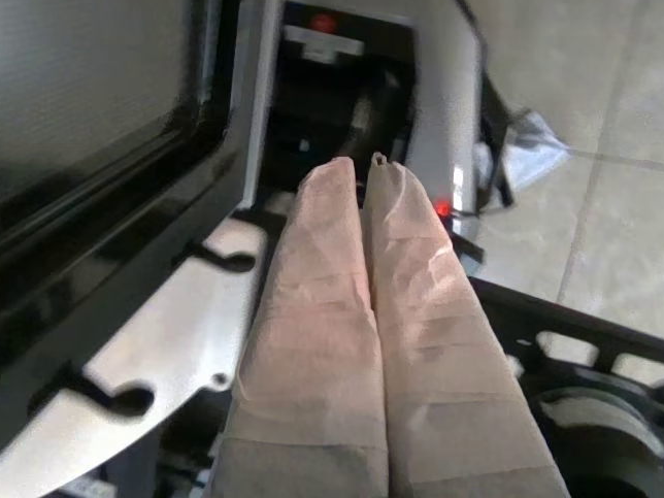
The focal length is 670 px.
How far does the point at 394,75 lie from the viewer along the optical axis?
91.1 centimetres

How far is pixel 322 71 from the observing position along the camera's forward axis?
0.922 metres

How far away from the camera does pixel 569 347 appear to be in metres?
0.433

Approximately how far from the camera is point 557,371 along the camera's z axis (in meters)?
0.420

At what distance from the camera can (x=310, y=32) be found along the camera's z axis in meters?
0.900

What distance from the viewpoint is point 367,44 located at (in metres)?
0.894
